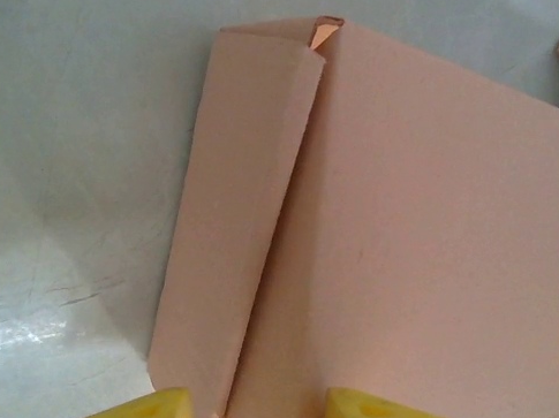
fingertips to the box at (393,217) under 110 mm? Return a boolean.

true

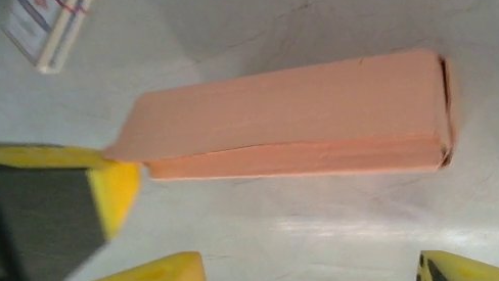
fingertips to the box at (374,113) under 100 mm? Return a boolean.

true

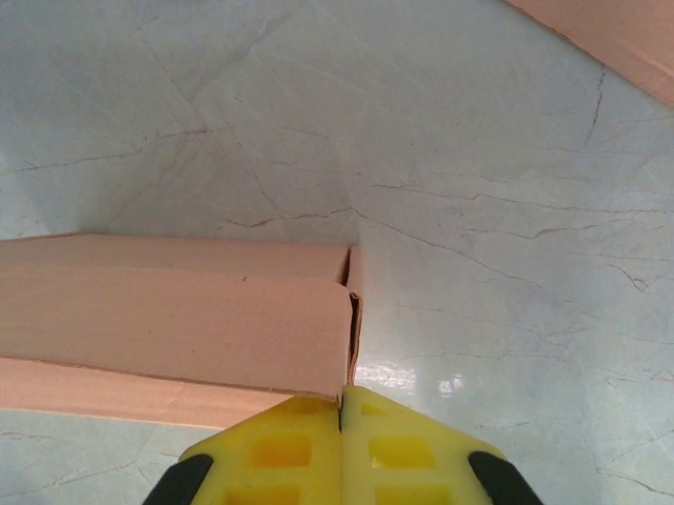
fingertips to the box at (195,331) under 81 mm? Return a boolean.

true

